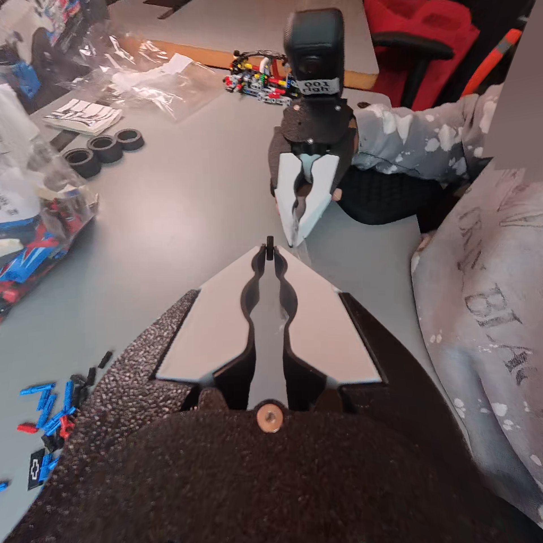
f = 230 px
camera range to the spot at pixel 209,433:
4.9 cm
camera range to the grey table located at 182,205:
33.1 cm
camera range to the spot at pixel 173,333:
7.7 cm
camera range to the spot at pixel 508,212:
20.4 cm
camera range to the spot at pixel 96,310:
24.6 cm
